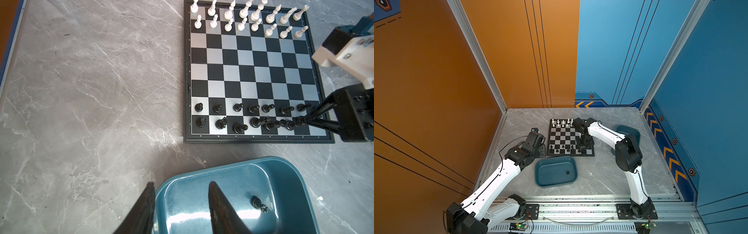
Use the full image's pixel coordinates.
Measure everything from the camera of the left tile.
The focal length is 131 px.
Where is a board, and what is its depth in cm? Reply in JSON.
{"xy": [253, 68], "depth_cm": 29.2}
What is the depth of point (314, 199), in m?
0.267
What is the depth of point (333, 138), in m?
0.273
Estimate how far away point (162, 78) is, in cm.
29.5
